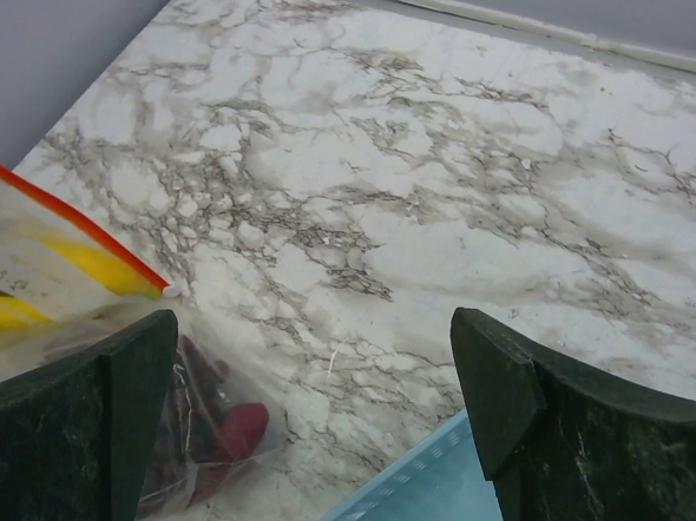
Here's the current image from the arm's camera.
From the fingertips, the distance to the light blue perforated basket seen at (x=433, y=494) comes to 258 millimeters.
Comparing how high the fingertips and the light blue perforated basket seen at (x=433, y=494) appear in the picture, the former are higher.
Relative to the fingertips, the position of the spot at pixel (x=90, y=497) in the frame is lower.
